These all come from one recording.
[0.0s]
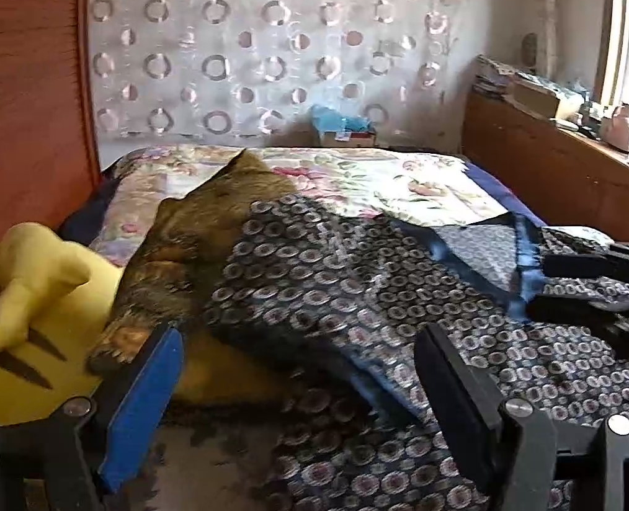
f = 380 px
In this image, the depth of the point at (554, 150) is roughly 1.53 m.
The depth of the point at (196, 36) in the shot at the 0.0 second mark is 1.65 m.
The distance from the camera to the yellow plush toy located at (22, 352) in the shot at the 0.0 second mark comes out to 0.32 m.
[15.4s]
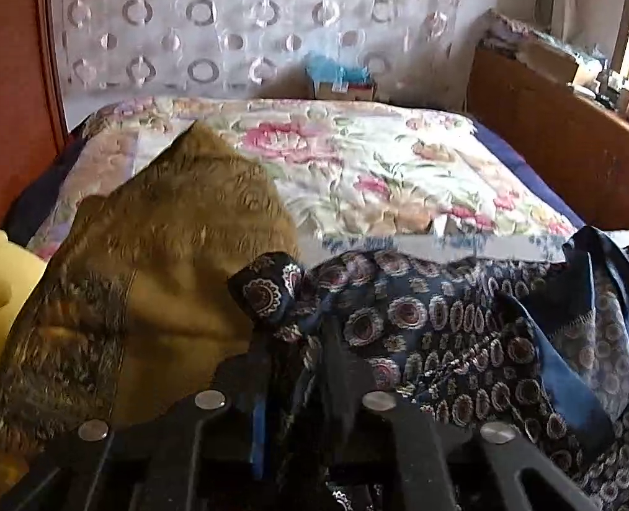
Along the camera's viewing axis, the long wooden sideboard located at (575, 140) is 1.34 m out.
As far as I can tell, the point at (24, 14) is 0.56 m from the camera.
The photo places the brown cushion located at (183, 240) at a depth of 0.21 m.
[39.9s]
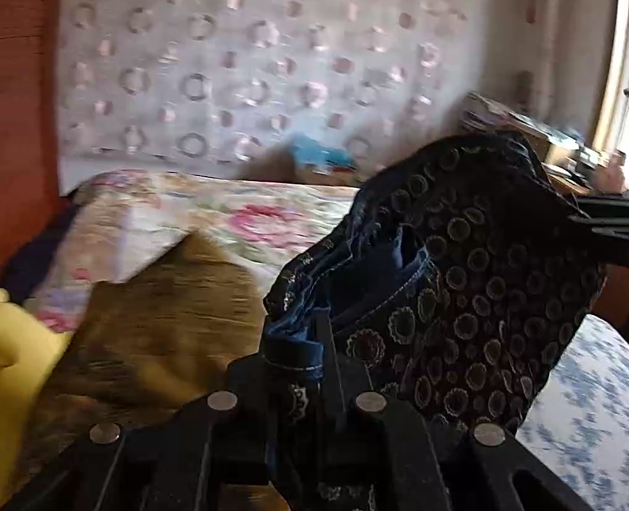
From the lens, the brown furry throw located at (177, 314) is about 0.27 m away.
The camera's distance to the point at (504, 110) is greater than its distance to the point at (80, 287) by 1.12 m.
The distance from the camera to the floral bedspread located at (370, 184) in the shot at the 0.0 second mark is 1.23 m.
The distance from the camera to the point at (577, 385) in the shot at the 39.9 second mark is 0.34 m.
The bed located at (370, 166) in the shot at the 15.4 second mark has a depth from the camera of 0.95 m.
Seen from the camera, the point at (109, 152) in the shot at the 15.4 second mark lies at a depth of 0.80 m.
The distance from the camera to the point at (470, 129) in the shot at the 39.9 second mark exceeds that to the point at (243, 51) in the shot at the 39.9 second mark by 0.41 m.
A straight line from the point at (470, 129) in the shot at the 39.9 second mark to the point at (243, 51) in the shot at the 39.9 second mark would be 1.34 m long.
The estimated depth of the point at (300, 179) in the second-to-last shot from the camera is 0.85 m.
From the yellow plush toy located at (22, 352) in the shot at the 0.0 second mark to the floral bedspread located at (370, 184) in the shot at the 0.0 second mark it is 1.09 m.
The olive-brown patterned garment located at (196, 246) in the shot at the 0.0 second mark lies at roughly 0.32 m from the camera.
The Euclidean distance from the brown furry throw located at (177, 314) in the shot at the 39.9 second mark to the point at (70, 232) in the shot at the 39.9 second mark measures 0.71 m.
